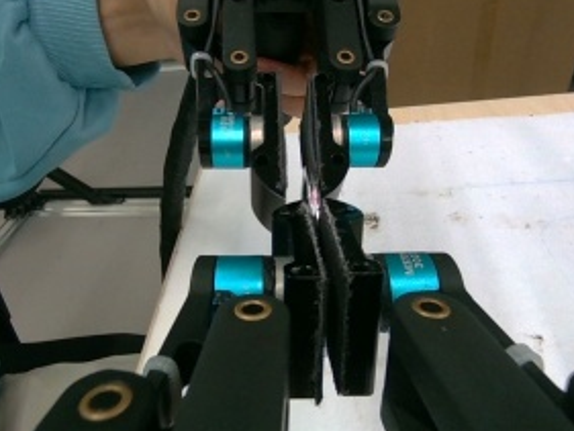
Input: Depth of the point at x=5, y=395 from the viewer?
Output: 42.4 cm.
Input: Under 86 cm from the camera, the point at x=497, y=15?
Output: No.
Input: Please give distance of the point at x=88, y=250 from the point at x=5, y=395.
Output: 101.8 cm.
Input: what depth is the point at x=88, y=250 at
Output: 137.8 cm.
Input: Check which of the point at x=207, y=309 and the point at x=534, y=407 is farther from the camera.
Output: The point at x=207, y=309.
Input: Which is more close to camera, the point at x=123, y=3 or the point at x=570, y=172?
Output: The point at x=123, y=3.
